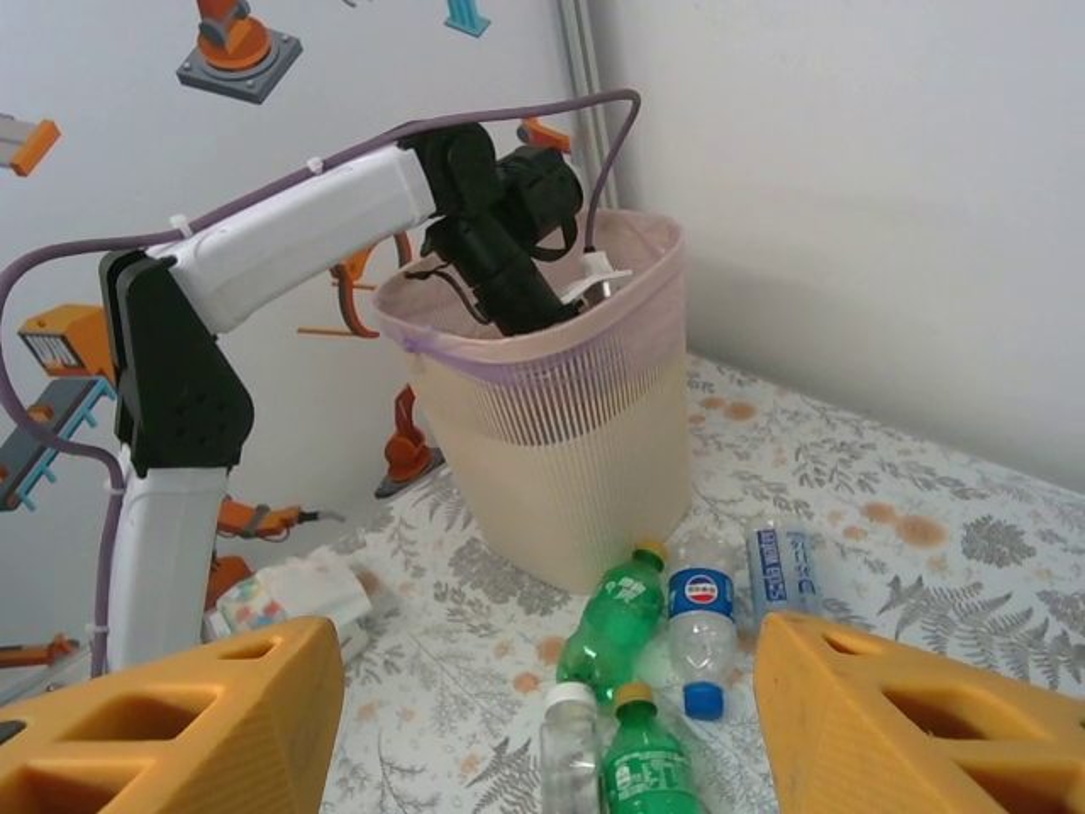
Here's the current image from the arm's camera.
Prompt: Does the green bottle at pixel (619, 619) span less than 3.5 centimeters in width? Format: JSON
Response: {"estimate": false}

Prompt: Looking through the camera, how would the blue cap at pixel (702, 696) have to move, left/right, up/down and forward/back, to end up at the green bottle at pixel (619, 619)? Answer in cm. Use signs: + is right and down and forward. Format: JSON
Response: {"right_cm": -5.9, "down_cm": -4.4, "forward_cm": 4.8}

